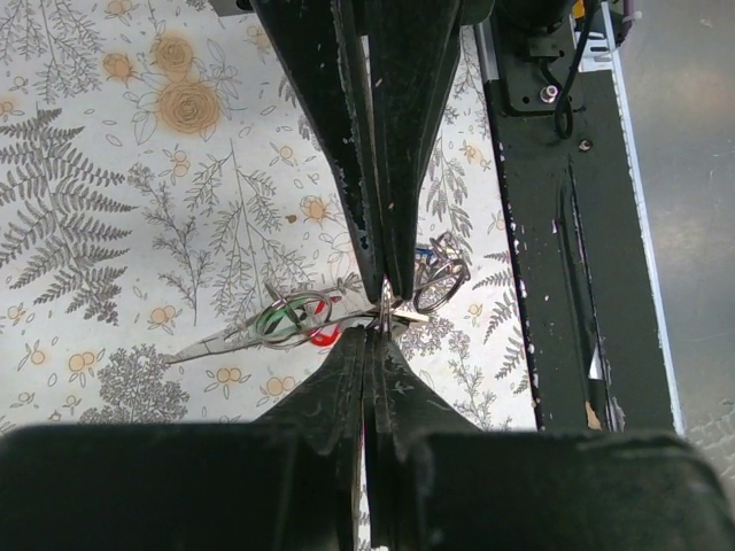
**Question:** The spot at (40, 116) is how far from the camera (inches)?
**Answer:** Maybe 13.6 in.

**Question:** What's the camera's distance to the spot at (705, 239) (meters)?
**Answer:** About 0.433 m from the camera.

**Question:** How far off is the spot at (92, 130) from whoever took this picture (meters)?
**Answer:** It's about 0.351 m away.

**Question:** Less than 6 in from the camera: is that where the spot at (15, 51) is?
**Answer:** No

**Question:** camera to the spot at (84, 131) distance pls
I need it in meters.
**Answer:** 0.350 m.

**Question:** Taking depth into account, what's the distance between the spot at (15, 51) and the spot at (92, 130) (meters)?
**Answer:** Roughly 0.075 m.

